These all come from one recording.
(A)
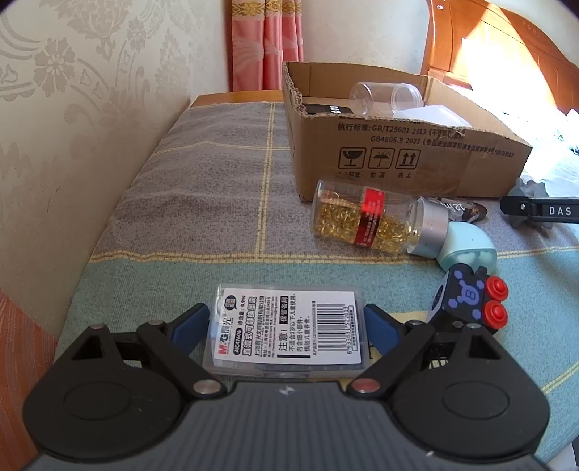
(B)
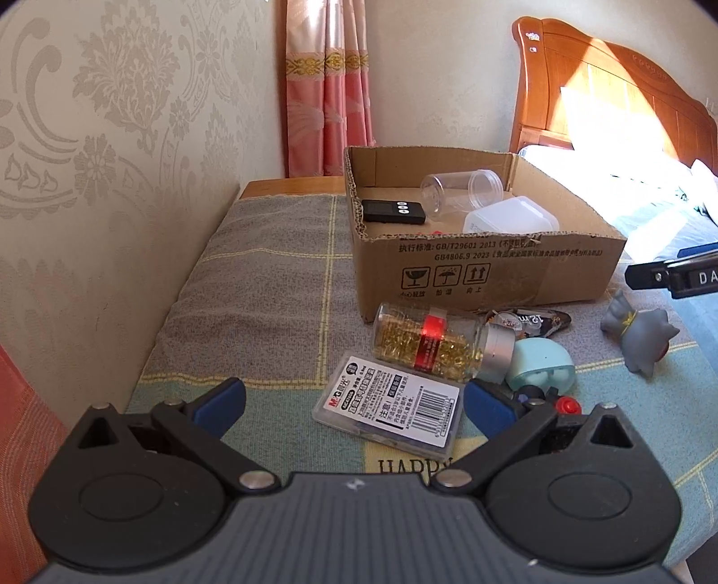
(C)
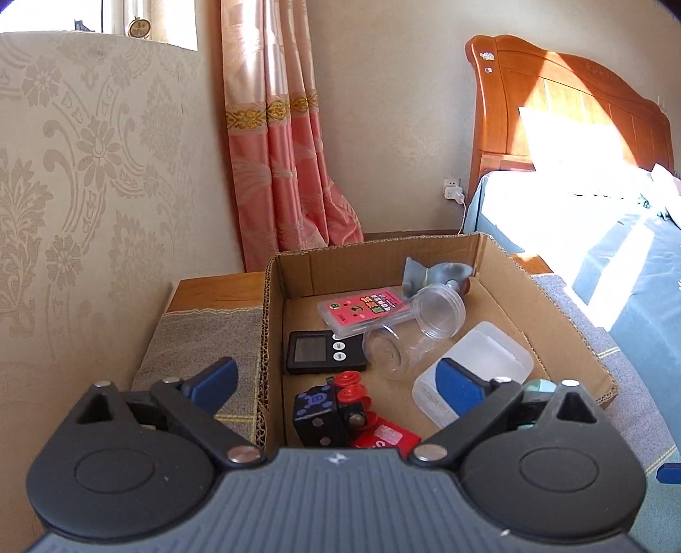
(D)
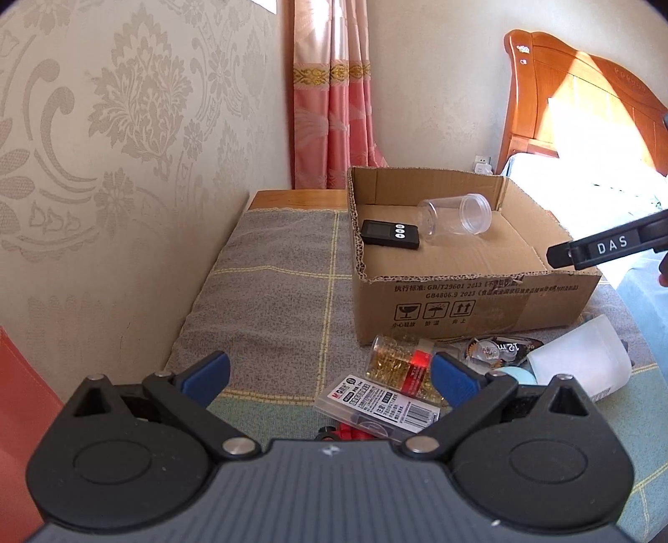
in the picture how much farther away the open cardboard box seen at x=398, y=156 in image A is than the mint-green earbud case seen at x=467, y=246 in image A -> 2.6 cm
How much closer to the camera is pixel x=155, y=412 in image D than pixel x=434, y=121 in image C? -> 114.2 cm
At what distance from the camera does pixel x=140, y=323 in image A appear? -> 14.9 cm
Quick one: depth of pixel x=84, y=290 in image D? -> 15.5 cm
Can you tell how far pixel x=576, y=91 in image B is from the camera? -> 100.7 cm
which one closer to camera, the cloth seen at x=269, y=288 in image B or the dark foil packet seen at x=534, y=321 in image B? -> The dark foil packet
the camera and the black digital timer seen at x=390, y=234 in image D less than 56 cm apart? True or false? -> True
